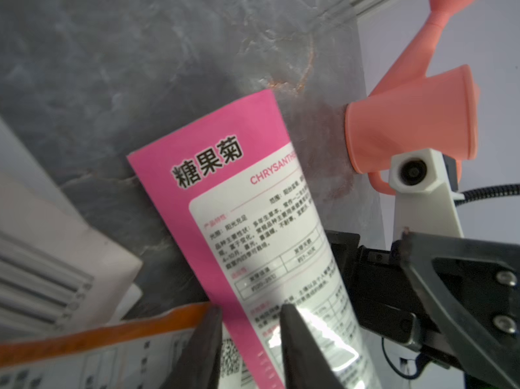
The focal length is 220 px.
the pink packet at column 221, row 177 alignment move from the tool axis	Left 0.010 m / up 0.054 m
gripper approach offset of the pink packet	0.017 m
